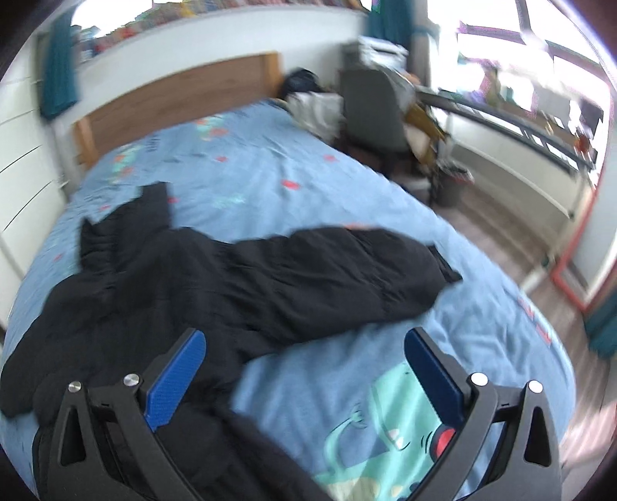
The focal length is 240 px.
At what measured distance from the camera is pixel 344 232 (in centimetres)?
34.9

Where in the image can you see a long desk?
(520, 131)

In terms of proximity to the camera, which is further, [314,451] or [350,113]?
[350,113]

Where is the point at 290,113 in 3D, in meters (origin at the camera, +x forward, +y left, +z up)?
(1.232, 0.086, 0.882)

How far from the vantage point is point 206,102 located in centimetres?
120.8

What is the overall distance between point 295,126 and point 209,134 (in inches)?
18.18

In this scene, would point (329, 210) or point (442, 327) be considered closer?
point (442, 327)

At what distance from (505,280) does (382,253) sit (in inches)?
10.67

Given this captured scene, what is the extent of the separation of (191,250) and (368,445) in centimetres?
34.7

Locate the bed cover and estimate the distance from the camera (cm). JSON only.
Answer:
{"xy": [339, 385], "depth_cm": 23.9}

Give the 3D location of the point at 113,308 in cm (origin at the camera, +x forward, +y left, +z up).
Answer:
(29.3, 32.0, -8.3)

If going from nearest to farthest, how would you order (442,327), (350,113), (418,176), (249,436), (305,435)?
1. (249,436)
2. (305,435)
3. (442,327)
4. (350,113)
5. (418,176)

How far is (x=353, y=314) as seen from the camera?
260 mm

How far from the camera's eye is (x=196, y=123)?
1107 millimetres

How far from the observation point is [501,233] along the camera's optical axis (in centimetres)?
115.3

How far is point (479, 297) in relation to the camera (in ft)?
0.98

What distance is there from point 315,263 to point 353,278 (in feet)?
0.18

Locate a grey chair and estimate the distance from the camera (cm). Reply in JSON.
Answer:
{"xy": [370, 112], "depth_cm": 99.5}

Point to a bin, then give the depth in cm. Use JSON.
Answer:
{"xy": [455, 185], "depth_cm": 121.4}

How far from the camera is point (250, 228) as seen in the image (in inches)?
18.54

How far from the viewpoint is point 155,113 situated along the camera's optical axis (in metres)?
1.11
